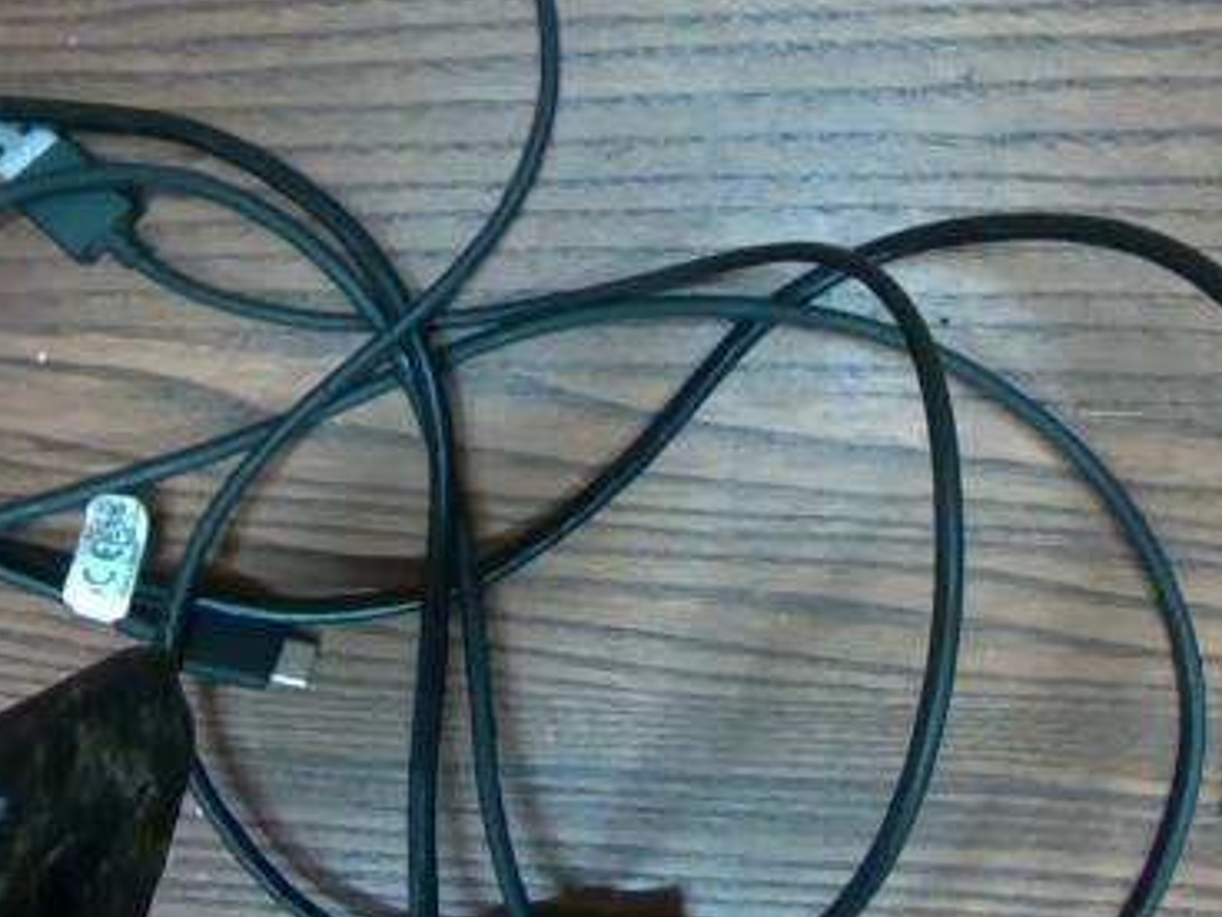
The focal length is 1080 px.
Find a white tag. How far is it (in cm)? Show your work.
Pixel: (114, 516)
Edge pixels: (92, 615), (122, 496)
Span in pixels = √((122 − 92)² + (615 − 496)²) = 123 px
True span ≈ 2.1 cm
Depth = focal length × true span ÷ span in pixels = 1080 × 2.1 ÷ 123 = 18.4 cm
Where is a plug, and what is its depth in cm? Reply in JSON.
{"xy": [87, 220], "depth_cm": 19.3}
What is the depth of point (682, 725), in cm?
20.4
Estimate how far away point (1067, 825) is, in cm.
20.9
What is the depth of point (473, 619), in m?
0.198
